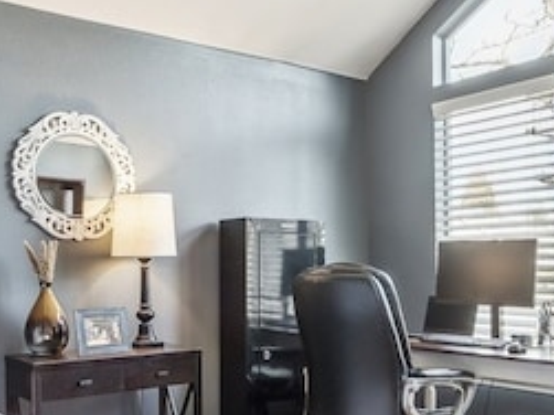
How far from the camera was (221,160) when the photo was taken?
395 centimetres

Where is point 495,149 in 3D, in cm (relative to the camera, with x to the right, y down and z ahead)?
(126, -33, 415)

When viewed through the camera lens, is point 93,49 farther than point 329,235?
No

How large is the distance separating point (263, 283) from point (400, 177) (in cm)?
137

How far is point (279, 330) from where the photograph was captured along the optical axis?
372 centimetres

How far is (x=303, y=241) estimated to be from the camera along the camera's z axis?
12.7ft

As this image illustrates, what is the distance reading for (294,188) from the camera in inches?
170

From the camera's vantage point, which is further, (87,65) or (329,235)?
(329,235)

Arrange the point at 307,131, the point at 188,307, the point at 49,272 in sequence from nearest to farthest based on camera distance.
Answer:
the point at 49,272 < the point at 188,307 < the point at 307,131

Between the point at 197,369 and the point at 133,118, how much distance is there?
1344 mm

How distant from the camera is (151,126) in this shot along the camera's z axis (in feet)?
12.0

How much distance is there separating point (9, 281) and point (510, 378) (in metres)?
2.38

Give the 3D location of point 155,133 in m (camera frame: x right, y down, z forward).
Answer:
(-0.65, -0.38, 3.68)

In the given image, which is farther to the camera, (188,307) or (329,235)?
(329,235)

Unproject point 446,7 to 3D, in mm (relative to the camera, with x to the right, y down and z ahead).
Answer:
(1018, -1196, 4394)

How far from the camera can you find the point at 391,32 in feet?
14.9

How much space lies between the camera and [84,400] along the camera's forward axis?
3277mm

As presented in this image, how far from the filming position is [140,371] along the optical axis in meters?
3.06

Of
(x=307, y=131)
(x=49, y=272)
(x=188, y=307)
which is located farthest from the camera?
(x=307, y=131)

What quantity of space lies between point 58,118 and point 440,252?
7.08 feet

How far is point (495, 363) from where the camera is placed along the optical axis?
330 cm

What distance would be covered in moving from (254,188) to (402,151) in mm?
1081

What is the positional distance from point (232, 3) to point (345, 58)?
102 centimetres
